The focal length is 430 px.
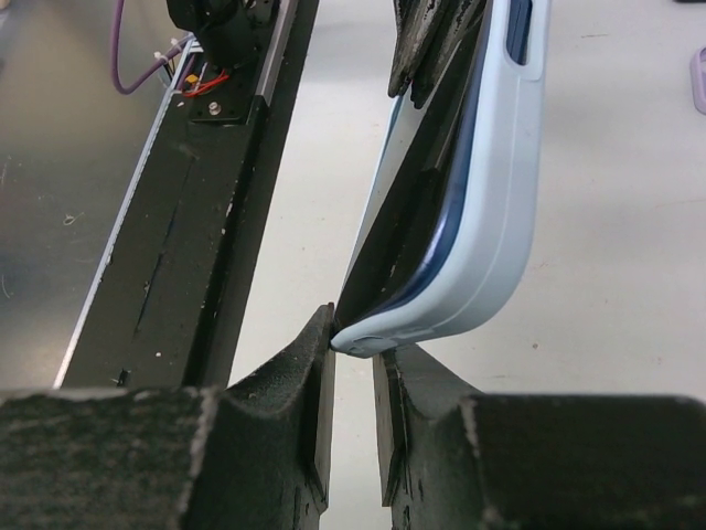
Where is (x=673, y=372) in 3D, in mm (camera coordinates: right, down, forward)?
(227, 76, 307)

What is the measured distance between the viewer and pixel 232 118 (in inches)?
18.63

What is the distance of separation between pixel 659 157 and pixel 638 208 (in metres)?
0.06

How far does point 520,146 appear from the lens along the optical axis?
6.2 centimetres

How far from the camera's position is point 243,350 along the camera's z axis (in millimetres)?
373

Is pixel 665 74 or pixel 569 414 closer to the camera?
pixel 569 414

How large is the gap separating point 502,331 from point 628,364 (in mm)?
91

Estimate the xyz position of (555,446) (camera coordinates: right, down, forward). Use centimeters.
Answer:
(1.5, 1.3, 3.2)

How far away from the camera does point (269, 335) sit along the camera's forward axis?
37.4cm

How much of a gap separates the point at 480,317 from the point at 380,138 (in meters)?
0.40

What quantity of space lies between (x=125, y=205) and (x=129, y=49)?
26.7 centimetres

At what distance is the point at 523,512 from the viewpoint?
0.095 ft

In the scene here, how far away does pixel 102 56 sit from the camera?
0.58m

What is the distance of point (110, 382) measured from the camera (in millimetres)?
380

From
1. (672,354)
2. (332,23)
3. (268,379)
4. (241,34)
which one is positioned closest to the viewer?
(268,379)

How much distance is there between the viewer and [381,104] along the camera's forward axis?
0.46 metres

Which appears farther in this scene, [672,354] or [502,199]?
[672,354]
